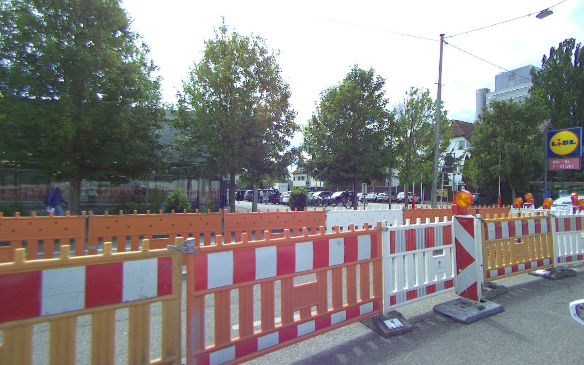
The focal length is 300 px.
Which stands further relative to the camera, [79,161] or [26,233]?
[79,161]

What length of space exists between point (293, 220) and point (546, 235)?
4735 millimetres

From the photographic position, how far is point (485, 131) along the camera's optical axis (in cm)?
2990

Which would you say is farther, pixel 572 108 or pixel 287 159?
pixel 572 108

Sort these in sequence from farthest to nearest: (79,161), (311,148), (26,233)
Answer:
1. (311,148)
2. (79,161)
3. (26,233)

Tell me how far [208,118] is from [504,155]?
27.2m

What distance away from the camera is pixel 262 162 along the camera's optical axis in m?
12.8

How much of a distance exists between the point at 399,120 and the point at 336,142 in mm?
4344

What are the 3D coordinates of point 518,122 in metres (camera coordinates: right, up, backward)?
(21.10, 5.60, -28.17)

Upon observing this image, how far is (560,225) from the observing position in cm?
572

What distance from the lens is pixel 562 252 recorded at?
5.73m

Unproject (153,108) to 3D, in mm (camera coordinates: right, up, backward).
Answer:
(-5569, 2895, -11822)

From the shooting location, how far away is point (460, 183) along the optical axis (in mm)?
37747

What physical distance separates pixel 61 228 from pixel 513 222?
7326 mm

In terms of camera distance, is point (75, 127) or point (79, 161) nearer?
point (75, 127)

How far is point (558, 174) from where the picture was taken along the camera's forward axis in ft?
115

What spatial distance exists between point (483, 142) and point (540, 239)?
28.9 metres

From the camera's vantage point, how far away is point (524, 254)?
16.8ft

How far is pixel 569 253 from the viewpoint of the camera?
581cm

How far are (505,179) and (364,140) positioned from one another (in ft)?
78.0

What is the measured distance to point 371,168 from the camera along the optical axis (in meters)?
17.7

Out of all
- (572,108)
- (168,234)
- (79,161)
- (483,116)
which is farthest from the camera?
(572,108)

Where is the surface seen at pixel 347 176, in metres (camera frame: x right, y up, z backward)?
(3.02, 0.47, -16.97)
